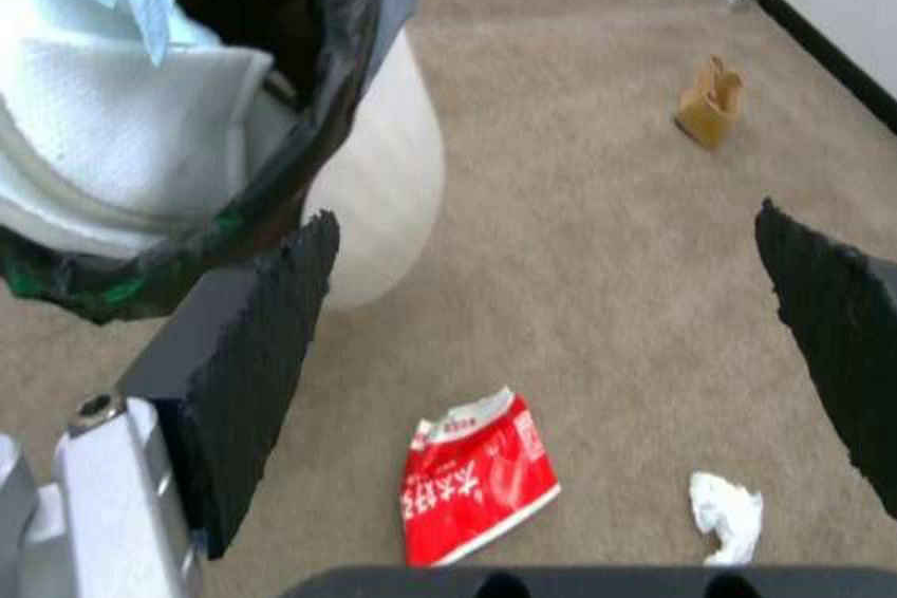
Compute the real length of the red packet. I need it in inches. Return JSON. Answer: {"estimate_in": 6.0}
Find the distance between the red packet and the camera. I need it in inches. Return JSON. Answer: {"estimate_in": 19.8}
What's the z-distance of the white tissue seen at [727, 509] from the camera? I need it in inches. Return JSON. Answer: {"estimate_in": 21.5}
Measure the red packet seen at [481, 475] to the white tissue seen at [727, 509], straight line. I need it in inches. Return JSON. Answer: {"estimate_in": 10.5}
